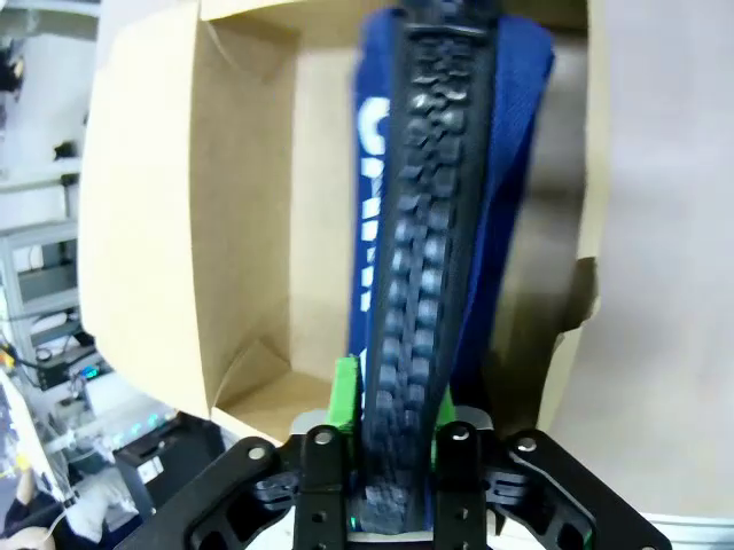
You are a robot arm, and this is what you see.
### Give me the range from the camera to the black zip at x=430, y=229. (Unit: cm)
It's roughly 7.7 centimetres from the lens.

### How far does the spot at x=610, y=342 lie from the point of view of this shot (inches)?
Roughly 7.8 inches from the viewpoint.

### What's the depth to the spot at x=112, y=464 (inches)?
Roughly 66.3 inches from the viewpoint.

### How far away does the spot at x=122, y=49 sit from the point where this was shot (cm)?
Around 20.2 centimetres.

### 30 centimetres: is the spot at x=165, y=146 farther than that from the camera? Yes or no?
no

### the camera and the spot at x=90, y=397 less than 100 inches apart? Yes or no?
yes

